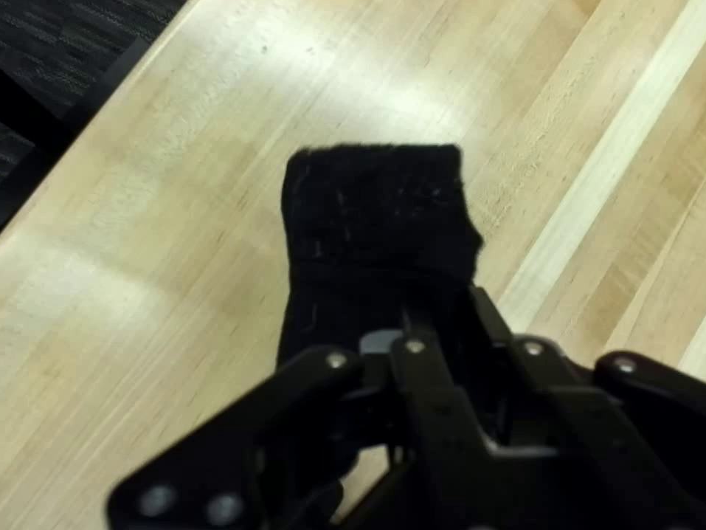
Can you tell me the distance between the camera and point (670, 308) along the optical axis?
1.212 ft

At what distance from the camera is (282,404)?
0.103 metres

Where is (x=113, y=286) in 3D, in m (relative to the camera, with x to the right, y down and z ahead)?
(-0.135, 0.012, 0.304)

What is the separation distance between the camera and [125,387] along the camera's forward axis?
11.95 inches

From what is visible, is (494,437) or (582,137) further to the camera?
(582,137)

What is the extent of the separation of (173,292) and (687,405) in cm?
26.4

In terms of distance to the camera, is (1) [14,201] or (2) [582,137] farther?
(1) [14,201]

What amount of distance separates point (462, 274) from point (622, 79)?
0.282 m

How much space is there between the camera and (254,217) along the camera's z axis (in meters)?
0.320

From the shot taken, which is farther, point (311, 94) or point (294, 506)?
point (311, 94)

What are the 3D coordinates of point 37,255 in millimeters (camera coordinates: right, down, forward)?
(-174, -6, 297)

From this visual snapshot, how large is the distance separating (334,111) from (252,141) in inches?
2.11

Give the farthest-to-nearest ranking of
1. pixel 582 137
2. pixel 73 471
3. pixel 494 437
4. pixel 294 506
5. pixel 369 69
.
1. pixel 582 137
2. pixel 369 69
3. pixel 73 471
4. pixel 494 437
5. pixel 294 506

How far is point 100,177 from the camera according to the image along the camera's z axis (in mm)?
305

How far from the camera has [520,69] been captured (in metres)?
0.358

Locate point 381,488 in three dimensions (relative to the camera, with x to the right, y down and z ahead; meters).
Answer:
(0.005, 0.036, 0.087)

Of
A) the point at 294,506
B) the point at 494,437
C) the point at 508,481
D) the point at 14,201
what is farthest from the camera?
the point at 14,201

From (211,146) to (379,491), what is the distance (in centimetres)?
26.9

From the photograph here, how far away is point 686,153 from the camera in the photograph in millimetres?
377

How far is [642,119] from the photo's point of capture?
37.2 centimetres

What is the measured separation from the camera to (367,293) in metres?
0.169

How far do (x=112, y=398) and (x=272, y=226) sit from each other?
132 millimetres

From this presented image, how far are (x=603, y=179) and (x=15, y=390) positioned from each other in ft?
1.248
